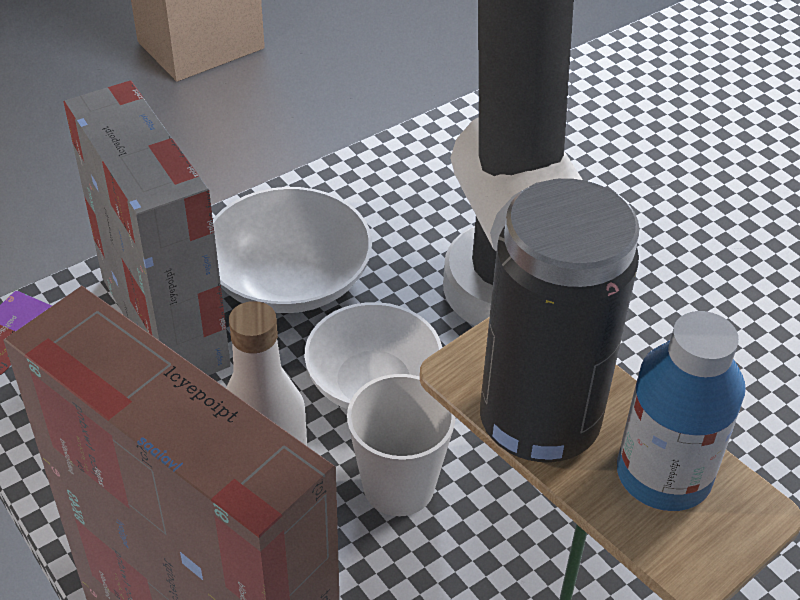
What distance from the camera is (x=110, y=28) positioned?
2.475 metres

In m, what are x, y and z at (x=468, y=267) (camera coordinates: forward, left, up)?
(1.095, -0.061, 0.029)

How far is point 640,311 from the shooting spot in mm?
1111

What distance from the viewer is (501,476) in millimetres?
982

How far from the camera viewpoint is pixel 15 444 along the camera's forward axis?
39.13 inches

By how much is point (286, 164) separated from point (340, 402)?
4.130ft

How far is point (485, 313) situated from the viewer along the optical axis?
107.0cm

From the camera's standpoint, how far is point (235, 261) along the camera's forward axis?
1.130 m

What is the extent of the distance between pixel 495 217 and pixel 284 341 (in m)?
0.226

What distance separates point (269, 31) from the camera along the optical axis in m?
2.479

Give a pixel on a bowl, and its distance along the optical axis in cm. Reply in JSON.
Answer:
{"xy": [366, 347], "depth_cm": 106.6}

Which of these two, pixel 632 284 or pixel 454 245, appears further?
pixel 454 245

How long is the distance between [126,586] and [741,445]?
0.509 m

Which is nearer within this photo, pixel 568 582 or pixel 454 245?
pixel 568 582

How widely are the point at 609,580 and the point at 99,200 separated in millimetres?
501

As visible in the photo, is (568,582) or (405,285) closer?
(568,582)

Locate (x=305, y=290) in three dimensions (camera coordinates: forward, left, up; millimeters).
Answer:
(1114, 86, 9)

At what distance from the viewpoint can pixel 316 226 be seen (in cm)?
115.8
